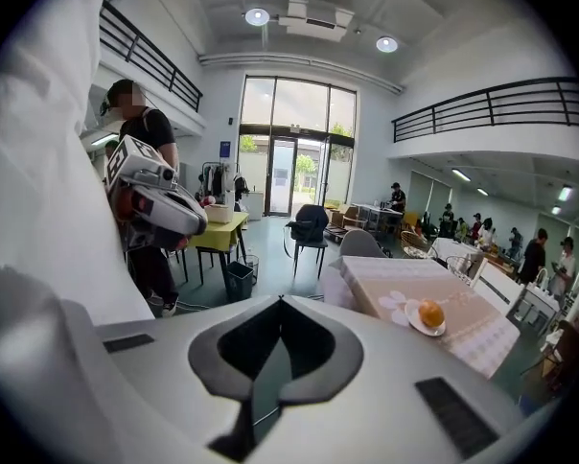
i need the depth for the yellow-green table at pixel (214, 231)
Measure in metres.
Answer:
0.92 m
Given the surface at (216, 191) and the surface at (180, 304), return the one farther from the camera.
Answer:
the surface at (216, 191)
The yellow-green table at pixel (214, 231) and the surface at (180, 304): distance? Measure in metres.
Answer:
0.84 m
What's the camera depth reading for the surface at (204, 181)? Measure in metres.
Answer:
3.25 m
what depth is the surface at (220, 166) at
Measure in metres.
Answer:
3.22 m
